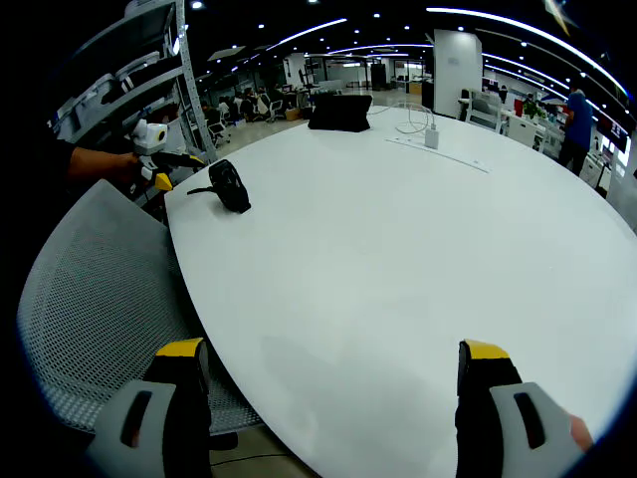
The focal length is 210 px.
From where this photo was taken, how far away is the surface at (317, 63)? Report lengths in cm.
about 446.0cm
which is deeper the surface at (263, 222) or the surface at (390, 271)
the surface at (263, 222)
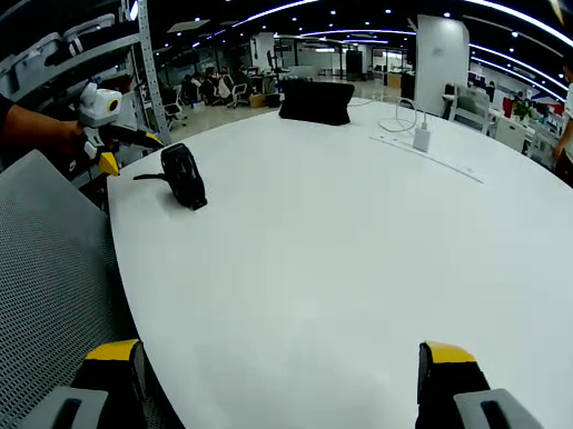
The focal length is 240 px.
From where this photo was taken, how far away is the surface at (264, 408)? Report lengths in cm.
about 12.4cm
which is deeper the surface at (227, 249) or the surface at (359, 65)
the surface at (359, 65)
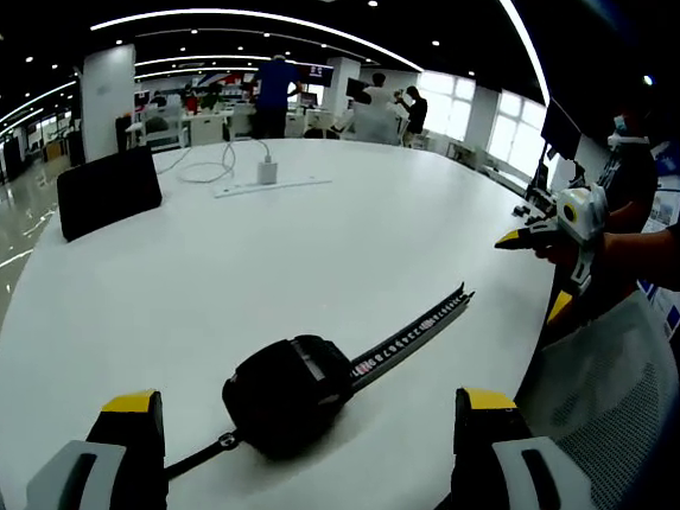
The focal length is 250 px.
From where this photo was taken, how far away is the surface at (412, 238)? Report lengths in cm.
about 45.7cm
which is deeper the surface at (418, 176) or the surface at (364, 266)
the surface at (418, 176)
